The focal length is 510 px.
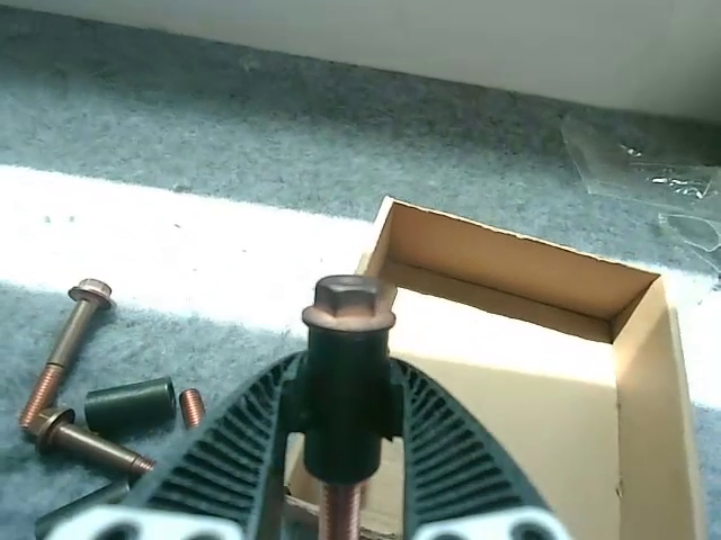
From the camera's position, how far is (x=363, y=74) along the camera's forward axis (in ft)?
1.399

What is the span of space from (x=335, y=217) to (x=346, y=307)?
220 millimetres

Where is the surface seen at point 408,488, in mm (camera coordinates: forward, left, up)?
(84, -6, -36)

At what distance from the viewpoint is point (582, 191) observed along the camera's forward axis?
371 mm

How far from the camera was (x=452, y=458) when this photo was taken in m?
0.090

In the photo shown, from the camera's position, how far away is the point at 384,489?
8.93 inches

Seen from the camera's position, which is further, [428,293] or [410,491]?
[428,293]

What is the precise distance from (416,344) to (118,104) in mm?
274

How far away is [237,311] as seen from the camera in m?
0.273

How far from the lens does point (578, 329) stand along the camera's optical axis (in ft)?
0.960

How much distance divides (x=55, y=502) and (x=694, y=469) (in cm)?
25.7

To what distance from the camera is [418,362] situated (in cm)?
26.7

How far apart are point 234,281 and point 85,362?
8.2cm

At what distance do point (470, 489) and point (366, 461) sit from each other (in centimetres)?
4.0

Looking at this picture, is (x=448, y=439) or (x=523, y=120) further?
(x=523, y=120)

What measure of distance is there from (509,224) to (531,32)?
16.8 cm

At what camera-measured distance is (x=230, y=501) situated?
3.12 inches

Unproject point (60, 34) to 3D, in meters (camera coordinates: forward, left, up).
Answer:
(0.406, 0.251, 0.190)

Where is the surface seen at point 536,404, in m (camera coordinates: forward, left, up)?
(0.261, -0.084, -0.069)

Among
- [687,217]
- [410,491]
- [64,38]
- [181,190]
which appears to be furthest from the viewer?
[64,38]

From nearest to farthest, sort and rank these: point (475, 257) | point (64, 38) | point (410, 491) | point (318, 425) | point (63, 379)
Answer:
point (410, 491) → point (318, 425) → point (63, 379) → point (475, 257) → point (64, 38)

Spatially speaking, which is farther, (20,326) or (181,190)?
(181,190)

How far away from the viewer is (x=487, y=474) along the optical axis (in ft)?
0.283
